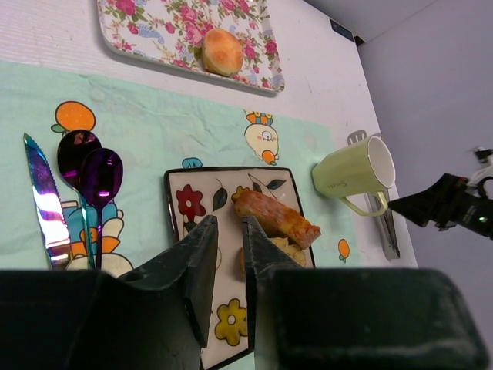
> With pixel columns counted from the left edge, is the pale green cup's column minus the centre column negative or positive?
positive
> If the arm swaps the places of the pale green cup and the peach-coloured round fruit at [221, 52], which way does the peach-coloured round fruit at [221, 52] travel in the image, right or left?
right
